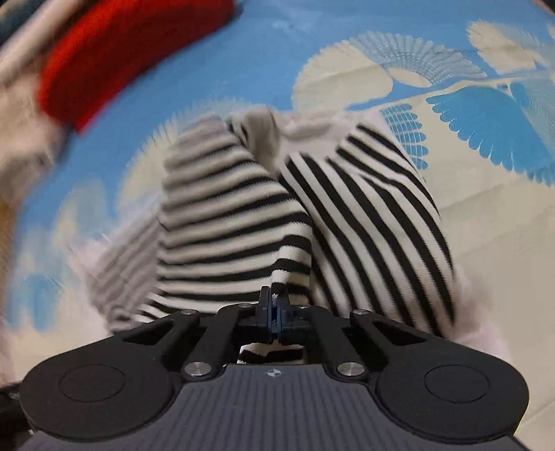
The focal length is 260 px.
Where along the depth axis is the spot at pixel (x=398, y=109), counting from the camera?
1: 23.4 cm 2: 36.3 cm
1
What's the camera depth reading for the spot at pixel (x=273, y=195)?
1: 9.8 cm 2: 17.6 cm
2
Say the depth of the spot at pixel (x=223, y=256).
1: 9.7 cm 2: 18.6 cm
2
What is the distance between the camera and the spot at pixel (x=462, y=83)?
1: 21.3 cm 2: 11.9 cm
1
